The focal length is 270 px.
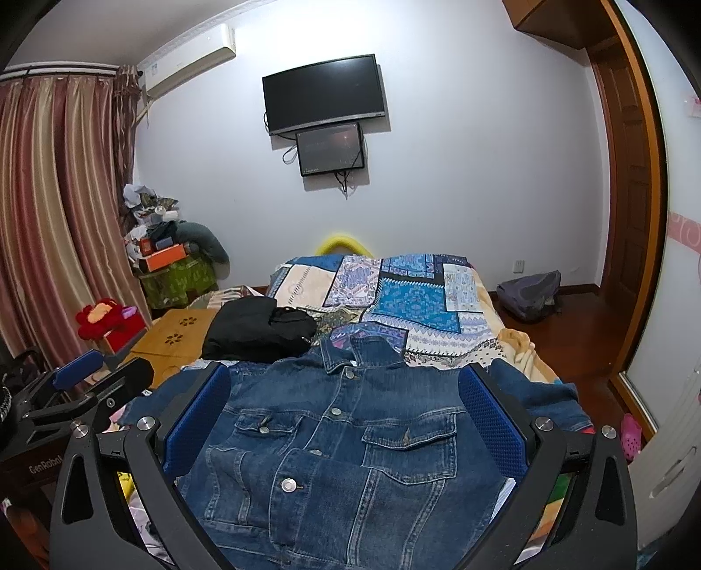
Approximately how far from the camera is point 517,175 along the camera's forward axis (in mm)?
1368

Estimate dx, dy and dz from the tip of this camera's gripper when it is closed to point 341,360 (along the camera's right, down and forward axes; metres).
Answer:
(-0.003, 0.101, 0.395)

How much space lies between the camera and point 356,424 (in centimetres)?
38.5

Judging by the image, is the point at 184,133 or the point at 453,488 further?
the point at 184,133

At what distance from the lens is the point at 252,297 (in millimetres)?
834

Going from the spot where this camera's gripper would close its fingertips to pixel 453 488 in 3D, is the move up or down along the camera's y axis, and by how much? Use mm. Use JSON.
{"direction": "down", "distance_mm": 173}

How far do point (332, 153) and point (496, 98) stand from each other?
3.719ft

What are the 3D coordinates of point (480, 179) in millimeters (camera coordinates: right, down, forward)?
(857, -695, 1434)

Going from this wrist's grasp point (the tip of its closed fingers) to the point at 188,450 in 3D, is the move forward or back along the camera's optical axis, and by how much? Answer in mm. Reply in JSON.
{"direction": "back", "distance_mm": 62}

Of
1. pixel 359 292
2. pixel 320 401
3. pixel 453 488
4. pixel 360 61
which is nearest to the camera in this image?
pixel 453 488

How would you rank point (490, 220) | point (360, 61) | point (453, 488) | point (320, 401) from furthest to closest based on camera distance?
point (490, 220)
point (360, 61)
point (320, 401)
point (453, 488)

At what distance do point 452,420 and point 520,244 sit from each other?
66.96 inches

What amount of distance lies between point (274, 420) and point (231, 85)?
79.09 inches

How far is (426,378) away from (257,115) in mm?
1792

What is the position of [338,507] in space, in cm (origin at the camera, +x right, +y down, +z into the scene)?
(-0.5, 22.5, 21.4)

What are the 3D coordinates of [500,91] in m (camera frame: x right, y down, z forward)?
(0.998, -1.261, 1.146)

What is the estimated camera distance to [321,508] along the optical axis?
21.2 centimetres

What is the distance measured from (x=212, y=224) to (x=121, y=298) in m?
0.891

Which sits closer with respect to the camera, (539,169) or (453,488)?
(453,488)

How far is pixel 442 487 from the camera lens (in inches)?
8.45

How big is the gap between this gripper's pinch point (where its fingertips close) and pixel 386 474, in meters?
0.200

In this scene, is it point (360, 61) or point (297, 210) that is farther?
point (297, 210)

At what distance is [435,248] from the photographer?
66.05 inches

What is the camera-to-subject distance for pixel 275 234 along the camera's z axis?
1.789 metres

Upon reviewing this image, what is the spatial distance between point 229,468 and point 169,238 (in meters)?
1.632

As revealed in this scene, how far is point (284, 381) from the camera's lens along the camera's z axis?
1.707 ft

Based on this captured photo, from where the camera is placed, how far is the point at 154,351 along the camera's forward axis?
799 millimetres
